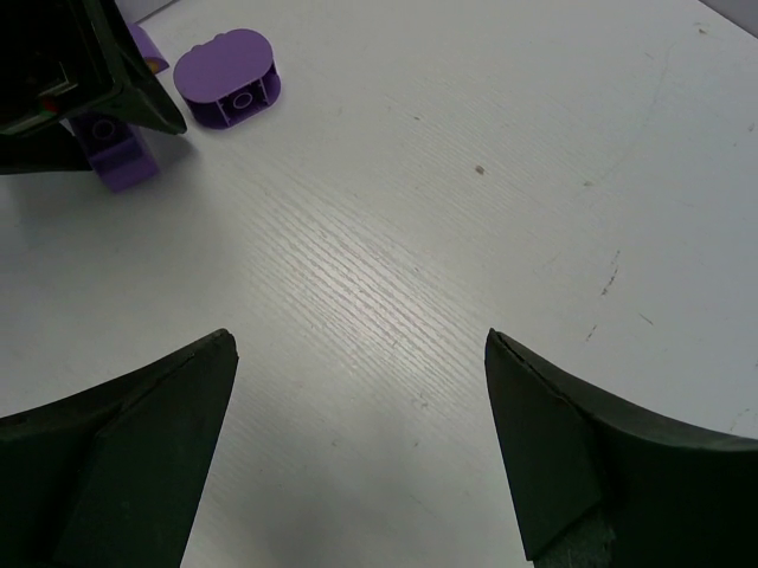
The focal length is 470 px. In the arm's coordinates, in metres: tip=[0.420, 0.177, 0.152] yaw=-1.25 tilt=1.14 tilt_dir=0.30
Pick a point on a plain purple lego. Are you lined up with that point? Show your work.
Plain purple lego: at (227, 82)
Where the gripper would land, going straight down: (357, 373)
Gap right in the image ≈ -0.081 m
Gap up in the image ≈ 0.170 m
Image right, in the arm's axes = (cos(yaw), sin(yaw)) = (cos(-1.25), sin(-1.25)) = (0.315, -0.949)
Image up, in the arm's axes = (-sin(yaw), cos(yaw)) = (0.949, 0.315)
Move = gap right × image right + gap up × image up = -0.081 × (0.315, -0.949) + 0.170 × (0.949, 0.315) = (0.136, 0.130) m
New position = tip + move = (0.420, 0.177) + (0.136, 0.130) = (0.556, 0.307) m
Distance to move = √(0.136² + 0.130²) = 0.188 m
Lined up (within 0.02 m)? 0.188 ≥ 0.02, so no
